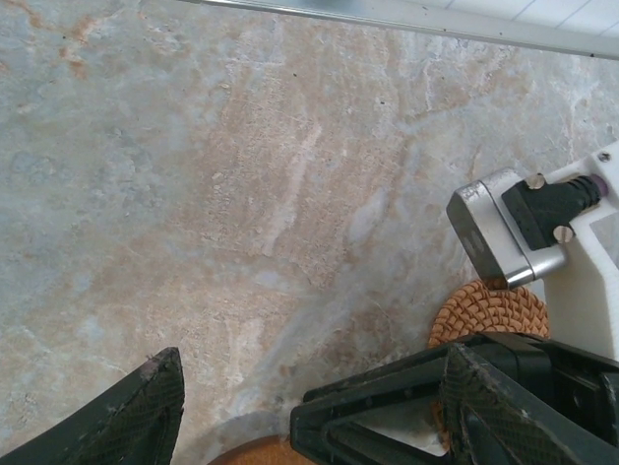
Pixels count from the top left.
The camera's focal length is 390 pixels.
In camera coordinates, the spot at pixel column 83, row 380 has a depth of 5 inches.
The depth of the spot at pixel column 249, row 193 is 7 inches.
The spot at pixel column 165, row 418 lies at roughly 3 inches from the camera.
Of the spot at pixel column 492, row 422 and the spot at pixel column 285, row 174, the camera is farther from the spot at pixel column 285, row 174.
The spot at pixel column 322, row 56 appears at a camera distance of 9 inches.
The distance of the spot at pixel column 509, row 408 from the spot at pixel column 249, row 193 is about 6 inches.
